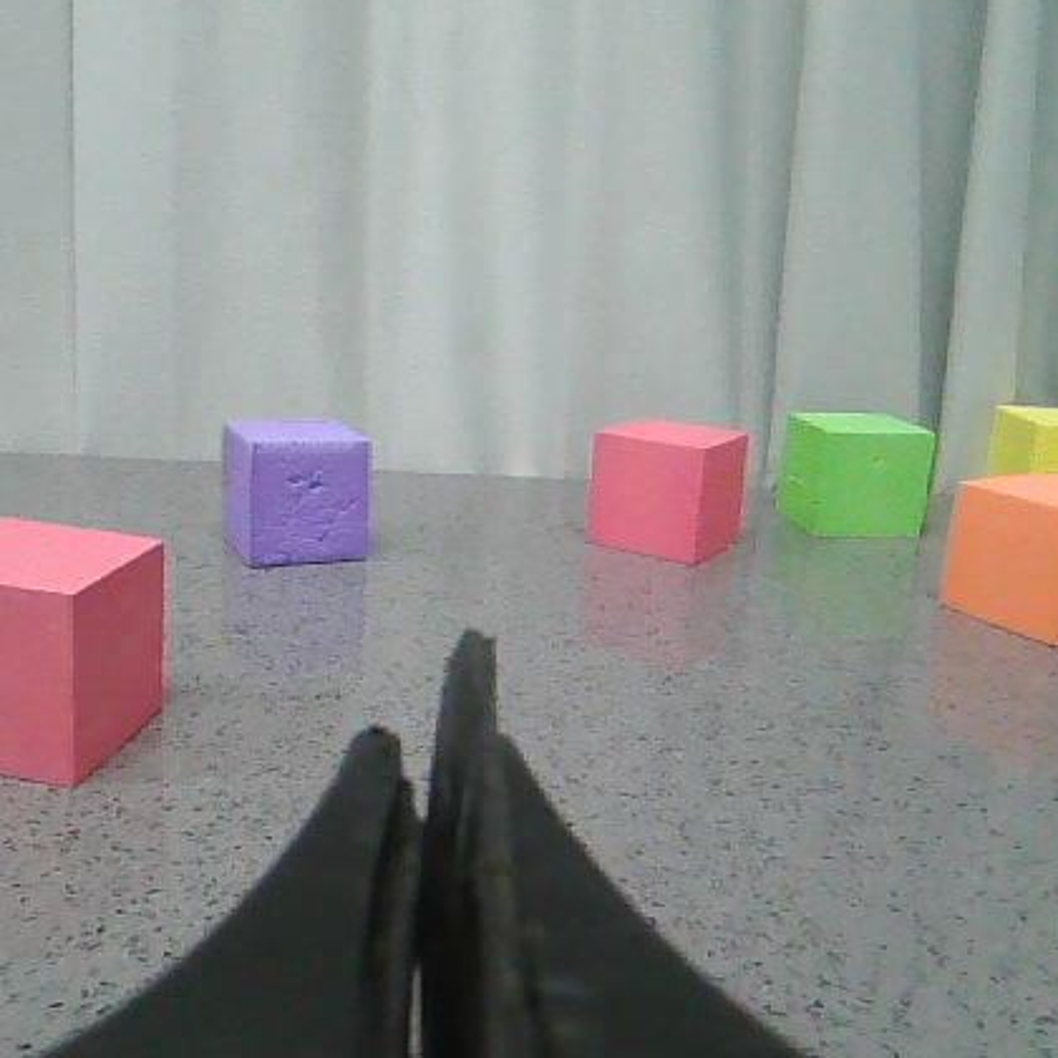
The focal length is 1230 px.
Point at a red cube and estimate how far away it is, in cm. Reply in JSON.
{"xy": [26, 625], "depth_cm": 35.3}
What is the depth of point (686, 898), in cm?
32.4
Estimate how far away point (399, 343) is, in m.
0.78
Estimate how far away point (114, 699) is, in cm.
38.2
